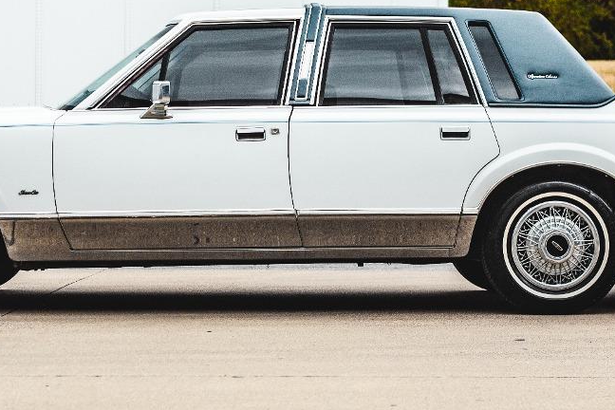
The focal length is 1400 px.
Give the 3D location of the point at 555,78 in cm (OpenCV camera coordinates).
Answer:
(147, -75, 832)

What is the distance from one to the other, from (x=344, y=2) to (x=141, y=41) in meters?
2.68

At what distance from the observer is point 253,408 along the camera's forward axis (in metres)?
5.51

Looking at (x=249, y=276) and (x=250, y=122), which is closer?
(x=250, y=122)

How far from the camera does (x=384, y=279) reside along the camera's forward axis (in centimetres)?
1038

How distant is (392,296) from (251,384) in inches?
132

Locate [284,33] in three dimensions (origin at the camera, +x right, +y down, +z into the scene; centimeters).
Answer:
(-14, -102, 830)

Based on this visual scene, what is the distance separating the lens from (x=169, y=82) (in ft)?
26.7

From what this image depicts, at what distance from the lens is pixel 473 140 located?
806 centimetres

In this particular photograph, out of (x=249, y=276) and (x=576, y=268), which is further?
(x=249, y=276)

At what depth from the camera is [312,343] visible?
7.16m

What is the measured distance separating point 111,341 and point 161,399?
5.16 feet

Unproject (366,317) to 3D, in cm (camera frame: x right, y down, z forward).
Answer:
(34, 65, 818)

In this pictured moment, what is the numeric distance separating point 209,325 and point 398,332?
107 centimetres

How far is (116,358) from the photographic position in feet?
21.8

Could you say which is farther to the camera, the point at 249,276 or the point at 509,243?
the point at 249,276

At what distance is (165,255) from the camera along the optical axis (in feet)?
26.3

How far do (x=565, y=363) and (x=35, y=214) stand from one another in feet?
10.3

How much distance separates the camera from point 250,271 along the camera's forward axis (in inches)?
436

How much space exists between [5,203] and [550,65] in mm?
3313

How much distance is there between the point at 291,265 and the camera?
39.8ft
